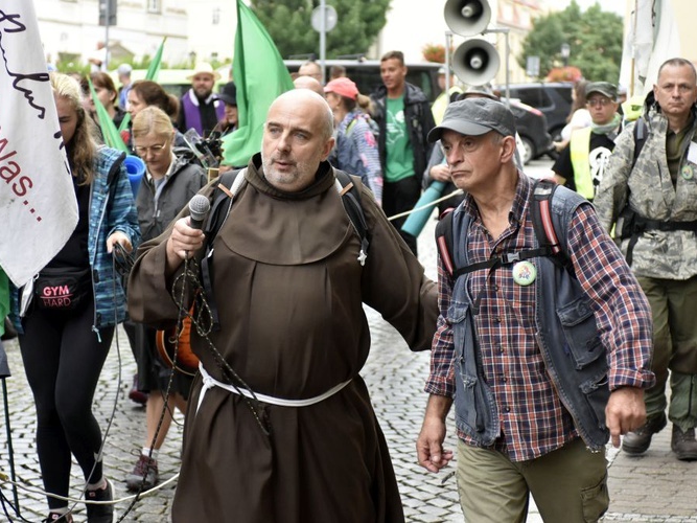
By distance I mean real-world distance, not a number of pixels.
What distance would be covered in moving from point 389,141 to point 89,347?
6.23m

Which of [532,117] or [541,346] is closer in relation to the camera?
[541,346]

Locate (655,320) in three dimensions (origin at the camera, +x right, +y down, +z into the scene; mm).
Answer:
(1604, 308, 7040)

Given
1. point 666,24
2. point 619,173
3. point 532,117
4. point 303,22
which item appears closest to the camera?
point 619,173

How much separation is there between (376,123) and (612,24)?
69697mm

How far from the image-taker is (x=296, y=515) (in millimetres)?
4149

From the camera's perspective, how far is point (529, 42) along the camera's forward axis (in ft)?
249

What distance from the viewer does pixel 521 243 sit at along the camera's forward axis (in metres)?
4.02

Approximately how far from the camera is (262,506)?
162 inches

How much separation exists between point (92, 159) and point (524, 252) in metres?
2.29

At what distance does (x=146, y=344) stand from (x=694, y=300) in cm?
288

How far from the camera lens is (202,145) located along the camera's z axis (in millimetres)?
8447

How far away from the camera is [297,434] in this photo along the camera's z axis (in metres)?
4.20

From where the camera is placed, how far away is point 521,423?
4026 millimetres

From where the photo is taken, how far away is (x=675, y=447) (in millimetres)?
7165

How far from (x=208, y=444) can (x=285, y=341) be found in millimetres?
425

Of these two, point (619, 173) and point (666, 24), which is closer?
point (619, 173)

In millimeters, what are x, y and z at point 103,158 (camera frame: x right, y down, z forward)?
(-1023, -430, 5643)

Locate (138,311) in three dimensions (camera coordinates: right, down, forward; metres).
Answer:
(-0.67, 0.16, 4.29)

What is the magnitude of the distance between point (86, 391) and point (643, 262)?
2.98m

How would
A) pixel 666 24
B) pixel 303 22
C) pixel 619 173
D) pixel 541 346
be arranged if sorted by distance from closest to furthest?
pixel 541 346
pixel 619 173
pixel 666 24
pixel 303 22

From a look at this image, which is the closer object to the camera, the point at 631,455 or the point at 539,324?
the point at 539,324

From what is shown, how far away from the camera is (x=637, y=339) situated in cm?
383
